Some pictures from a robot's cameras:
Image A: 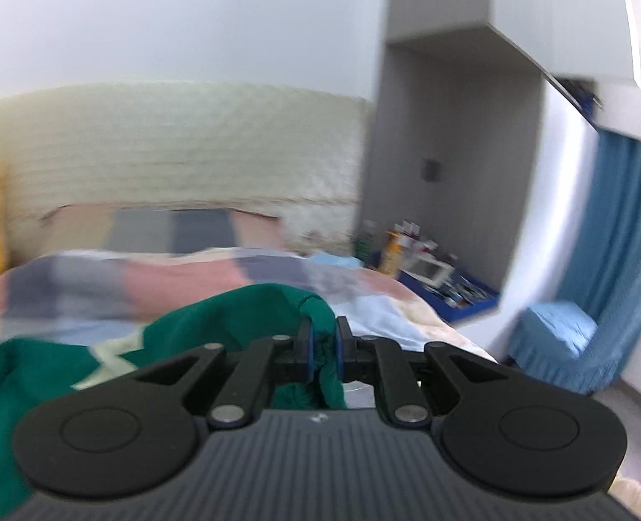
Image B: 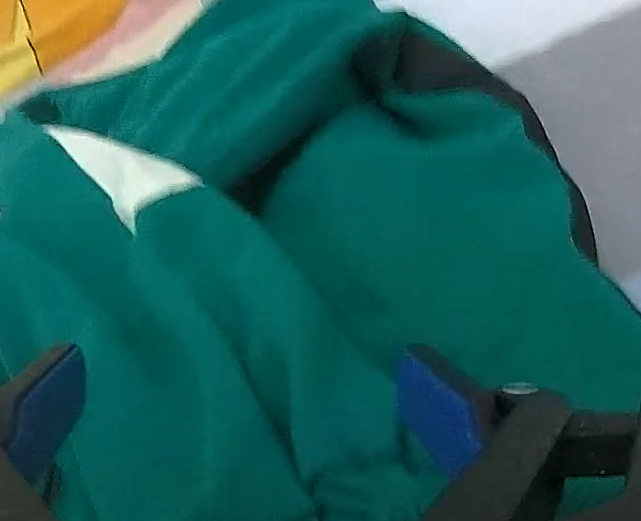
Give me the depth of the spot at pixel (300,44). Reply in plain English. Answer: Looks like 0.384 m.
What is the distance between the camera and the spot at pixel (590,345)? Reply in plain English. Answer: The camera is 0.195 m from the spot at pixel (590,345).
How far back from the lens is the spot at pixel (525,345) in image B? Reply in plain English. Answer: Depth: 0.211 m.
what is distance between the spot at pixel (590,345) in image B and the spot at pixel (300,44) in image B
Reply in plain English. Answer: My estimate is 0.262 m.
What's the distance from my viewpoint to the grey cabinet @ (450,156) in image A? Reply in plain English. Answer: It's 1.106 m away.
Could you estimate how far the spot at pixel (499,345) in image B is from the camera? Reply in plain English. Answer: 0.218 m, roughly.
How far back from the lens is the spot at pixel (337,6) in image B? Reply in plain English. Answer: I'd estimate 0.398 m.
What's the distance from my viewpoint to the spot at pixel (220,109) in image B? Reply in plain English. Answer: About 0.372 m from the camera.
